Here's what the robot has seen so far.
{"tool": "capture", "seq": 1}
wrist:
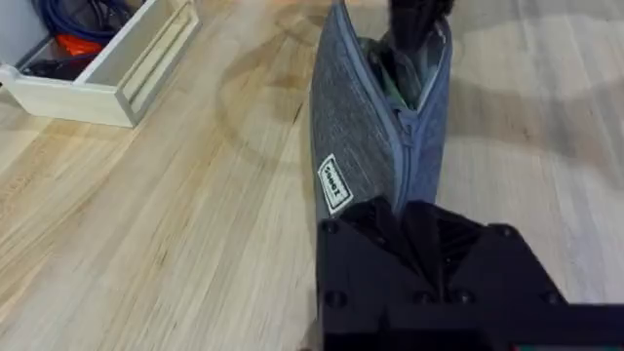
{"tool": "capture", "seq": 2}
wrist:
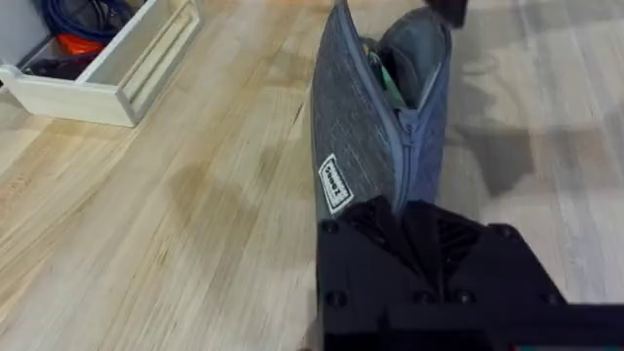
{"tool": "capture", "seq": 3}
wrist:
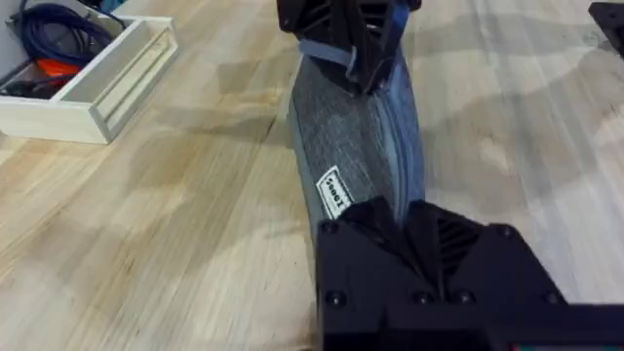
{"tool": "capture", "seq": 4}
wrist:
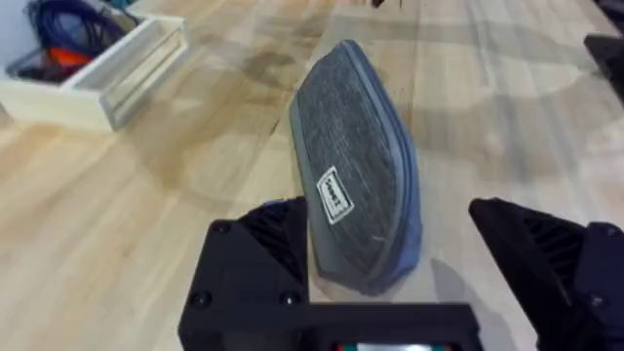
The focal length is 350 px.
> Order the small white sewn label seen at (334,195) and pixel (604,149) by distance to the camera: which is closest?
The small white sewn label seen at (334,195), it seems.
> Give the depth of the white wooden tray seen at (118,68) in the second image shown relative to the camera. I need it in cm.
Looks like 34.3 cm.
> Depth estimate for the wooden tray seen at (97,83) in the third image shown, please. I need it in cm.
35.6 cm, roughly.
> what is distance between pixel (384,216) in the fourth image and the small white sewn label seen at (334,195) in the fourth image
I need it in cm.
The distance is about 4.7 cm.
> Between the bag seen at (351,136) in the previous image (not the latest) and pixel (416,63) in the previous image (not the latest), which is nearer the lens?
The bag seen at (351,136) in the previous image (not the latest), I think.
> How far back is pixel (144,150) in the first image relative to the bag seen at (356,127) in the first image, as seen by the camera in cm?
by 8.7 cm
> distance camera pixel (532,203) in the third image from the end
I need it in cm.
27.8 cm from the camera.
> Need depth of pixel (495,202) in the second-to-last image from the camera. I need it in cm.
Depth: 28.1 cm.
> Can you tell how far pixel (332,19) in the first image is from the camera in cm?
Somewhere near 25.5 cm.
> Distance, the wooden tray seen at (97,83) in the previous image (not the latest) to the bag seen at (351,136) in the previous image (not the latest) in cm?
It's about 27.9 cm.
